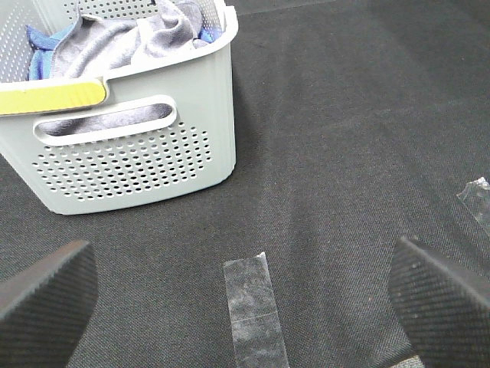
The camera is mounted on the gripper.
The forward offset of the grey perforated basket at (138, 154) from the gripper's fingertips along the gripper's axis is 26.2 centimetres.
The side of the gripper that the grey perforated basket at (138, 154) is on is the left.
